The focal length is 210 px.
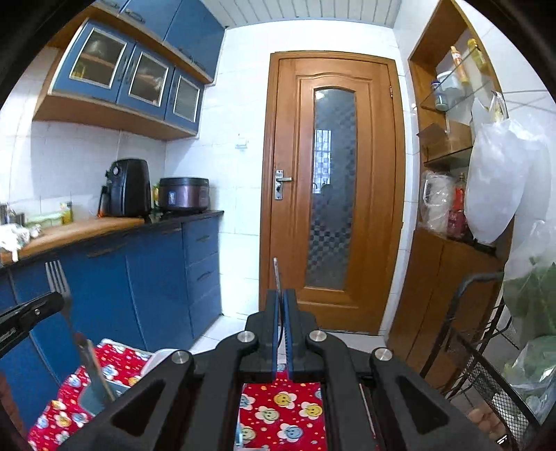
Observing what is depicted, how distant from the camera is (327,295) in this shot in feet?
4.353

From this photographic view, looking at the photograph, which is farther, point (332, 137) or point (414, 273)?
point (332, 137)

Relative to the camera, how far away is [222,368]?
61mm

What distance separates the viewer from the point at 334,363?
0.208 feet

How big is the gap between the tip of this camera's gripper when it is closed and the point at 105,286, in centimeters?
72.5

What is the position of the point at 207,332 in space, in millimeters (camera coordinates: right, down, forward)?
(-483, 621, 1295)

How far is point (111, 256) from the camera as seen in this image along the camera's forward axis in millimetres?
561

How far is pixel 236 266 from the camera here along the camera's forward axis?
4.658 feet

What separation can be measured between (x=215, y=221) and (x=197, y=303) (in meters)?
0.526

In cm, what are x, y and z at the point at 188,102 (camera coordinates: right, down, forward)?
(-58.6, -89.5, 107.7)

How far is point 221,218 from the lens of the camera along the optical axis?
1371 millimetres

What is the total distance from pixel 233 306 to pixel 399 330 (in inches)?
44.72

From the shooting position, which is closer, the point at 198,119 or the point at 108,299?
the point at 108,299

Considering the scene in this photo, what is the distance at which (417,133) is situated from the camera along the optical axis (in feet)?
3.079

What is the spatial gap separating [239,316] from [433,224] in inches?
54.72

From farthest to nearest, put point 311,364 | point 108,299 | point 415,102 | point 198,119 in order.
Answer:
point 198,119
point 415,102
point 108,299
point 311,364

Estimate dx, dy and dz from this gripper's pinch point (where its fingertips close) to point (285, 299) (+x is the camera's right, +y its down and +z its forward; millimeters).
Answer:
(2, -4, -14)

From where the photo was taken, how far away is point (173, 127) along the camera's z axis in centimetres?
102.6

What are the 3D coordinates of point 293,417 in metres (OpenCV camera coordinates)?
(0.024, 0.294, 0.265)

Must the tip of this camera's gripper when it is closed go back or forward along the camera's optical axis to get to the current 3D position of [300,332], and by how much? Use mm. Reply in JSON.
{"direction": "back", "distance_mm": 44}

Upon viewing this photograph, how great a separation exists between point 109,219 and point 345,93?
1446mm

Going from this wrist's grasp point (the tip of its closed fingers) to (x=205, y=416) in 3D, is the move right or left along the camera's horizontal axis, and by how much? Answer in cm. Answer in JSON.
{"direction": "left", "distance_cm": 2.1}

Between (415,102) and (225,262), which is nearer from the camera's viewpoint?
(415,102)

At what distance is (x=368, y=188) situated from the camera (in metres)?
1.146

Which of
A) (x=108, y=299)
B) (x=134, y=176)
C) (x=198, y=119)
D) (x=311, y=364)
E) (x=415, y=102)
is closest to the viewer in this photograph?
(x=311, y=364)

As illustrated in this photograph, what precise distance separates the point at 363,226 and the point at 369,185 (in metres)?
0.248

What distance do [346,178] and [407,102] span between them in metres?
0.694
